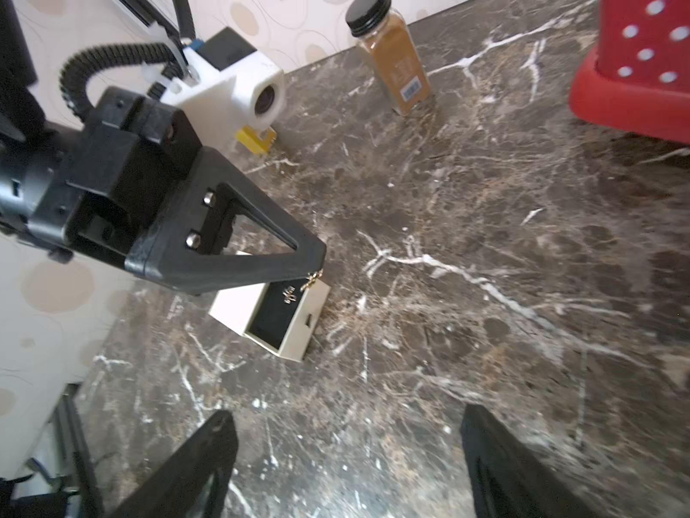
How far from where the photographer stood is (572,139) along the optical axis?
0.217m

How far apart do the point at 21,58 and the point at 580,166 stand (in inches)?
12.97

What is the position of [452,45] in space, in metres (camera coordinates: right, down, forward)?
(0.126, -0.232, 0.334)

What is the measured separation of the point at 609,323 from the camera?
0.166 meters

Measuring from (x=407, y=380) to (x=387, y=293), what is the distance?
0.071 m

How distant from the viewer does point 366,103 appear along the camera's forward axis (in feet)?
1.275

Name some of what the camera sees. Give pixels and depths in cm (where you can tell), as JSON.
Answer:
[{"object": "small gold chain earring", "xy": [312, 279]}, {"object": "small metallic earring", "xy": [288, 295], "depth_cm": 30.4}]

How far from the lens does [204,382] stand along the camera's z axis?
0.364 m

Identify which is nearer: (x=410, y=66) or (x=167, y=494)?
(x=167, y=494)

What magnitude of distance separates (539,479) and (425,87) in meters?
0.338

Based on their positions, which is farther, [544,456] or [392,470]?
[392,470]

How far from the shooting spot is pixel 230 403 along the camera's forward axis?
32.2cm

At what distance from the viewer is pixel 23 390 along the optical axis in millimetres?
572

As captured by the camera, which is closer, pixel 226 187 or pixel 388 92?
pixel 226 187

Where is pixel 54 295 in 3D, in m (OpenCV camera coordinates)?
(-0.571, 0.068, 0.578)

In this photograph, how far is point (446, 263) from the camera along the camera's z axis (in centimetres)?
23.7

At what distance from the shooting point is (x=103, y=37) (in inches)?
23.45

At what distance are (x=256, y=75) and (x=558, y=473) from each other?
0.883 ft
